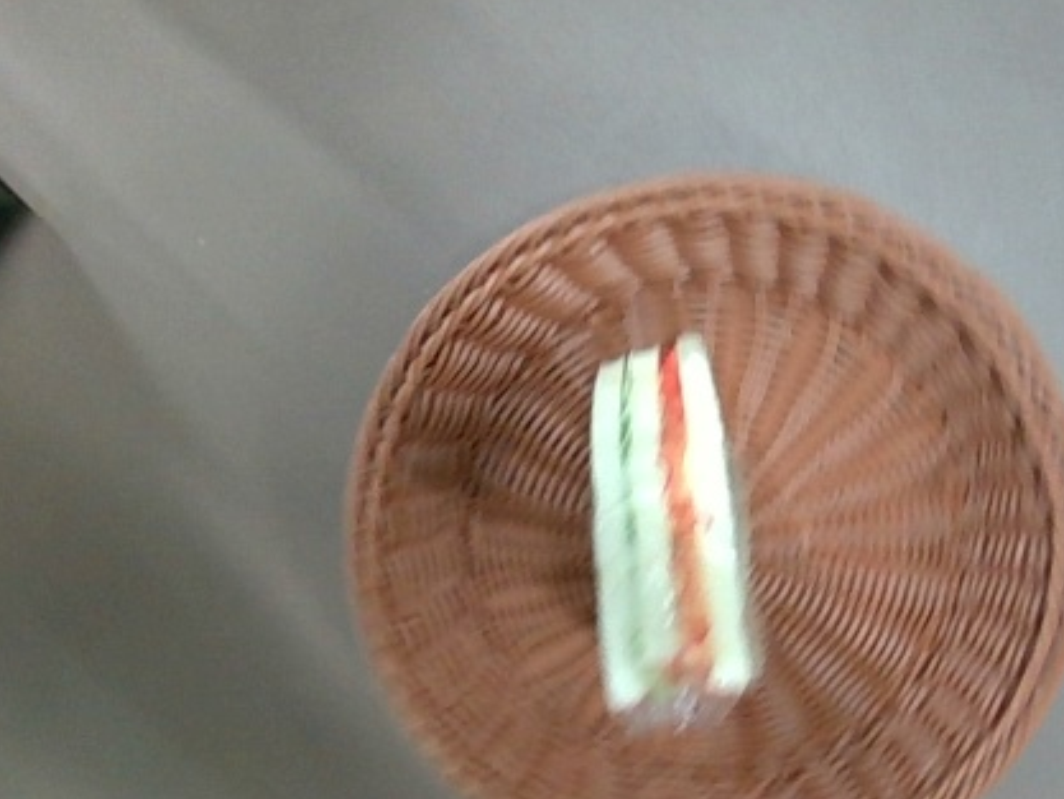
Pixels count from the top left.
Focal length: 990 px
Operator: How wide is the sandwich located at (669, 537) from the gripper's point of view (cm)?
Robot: About 5.5 cm
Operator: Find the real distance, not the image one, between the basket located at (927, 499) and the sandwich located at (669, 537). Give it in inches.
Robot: About 5.2 in
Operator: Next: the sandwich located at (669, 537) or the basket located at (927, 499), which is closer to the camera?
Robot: The sandwich
